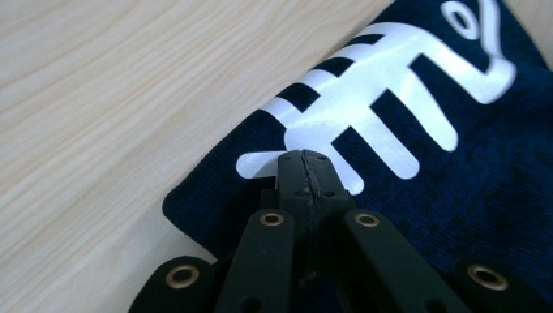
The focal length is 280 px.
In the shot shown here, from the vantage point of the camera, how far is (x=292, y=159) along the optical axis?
11.5 cm

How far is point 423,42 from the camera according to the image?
18.2 cm

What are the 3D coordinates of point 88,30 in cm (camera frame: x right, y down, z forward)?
(-11.9, -8.0, 17.8)

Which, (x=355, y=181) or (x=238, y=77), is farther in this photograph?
(x=238, y=77)

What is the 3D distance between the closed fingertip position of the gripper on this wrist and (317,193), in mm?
29

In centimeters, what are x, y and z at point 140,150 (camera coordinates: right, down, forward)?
(-7.1, -0.3, 14.8)

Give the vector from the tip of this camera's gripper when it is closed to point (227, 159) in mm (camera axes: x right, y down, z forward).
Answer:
(-33, -6, 24)

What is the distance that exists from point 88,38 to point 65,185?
98 mm

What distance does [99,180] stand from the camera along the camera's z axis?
138 mm

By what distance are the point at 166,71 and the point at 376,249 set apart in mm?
159

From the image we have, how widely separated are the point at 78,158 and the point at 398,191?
0.167 metres

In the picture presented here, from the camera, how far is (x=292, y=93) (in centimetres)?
16.6

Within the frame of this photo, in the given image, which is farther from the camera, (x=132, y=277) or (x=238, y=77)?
(x=238, y=77)

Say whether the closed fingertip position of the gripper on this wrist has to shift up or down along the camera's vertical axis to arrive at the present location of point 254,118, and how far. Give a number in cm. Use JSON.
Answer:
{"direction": "up", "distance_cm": 2.9}

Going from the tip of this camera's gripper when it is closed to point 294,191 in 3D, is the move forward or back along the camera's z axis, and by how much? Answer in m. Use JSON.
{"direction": "back", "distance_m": 0.027}

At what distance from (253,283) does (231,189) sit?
79mm

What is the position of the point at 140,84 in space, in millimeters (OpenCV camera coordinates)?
(-80, -43, 165)

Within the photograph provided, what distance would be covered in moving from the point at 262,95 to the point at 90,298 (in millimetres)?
131

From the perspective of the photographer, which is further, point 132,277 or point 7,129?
point 7,129

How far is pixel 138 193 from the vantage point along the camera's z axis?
0.138m

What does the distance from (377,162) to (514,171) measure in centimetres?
8.8

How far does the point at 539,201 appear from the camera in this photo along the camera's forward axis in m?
0.157

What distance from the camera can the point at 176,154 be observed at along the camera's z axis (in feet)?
0.491

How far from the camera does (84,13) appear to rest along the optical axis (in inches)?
7.21

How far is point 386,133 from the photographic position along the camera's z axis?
16.3 cm
